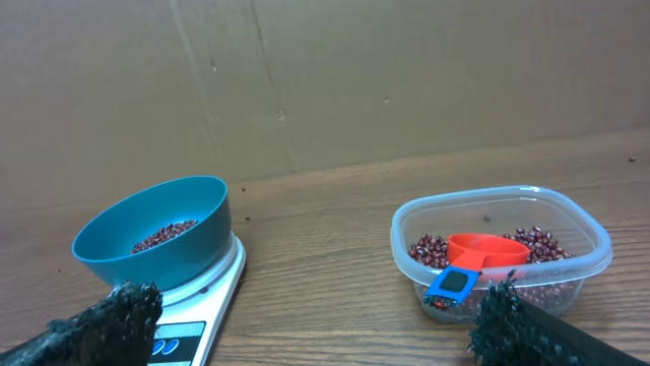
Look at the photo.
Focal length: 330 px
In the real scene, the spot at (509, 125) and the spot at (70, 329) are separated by 63.2 centimeters, point to point.
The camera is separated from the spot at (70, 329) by 6.4 centimeters.
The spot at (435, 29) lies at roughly 51.1 centimeters from the camera.
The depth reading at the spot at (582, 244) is 26.1 centimeters.
